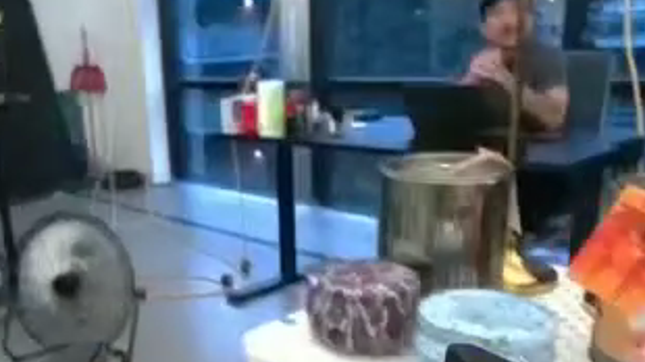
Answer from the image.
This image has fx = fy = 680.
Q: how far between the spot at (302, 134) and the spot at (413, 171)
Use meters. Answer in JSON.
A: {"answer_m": 2.46}
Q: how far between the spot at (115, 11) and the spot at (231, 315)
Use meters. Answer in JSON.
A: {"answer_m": 2.60}
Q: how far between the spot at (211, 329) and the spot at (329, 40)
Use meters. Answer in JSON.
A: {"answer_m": 2.06}
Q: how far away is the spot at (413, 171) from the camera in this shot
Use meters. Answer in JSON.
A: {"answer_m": 0.41}
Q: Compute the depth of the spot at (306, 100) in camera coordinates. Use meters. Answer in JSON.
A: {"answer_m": 3.08}
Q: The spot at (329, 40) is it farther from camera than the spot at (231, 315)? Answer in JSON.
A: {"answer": true}
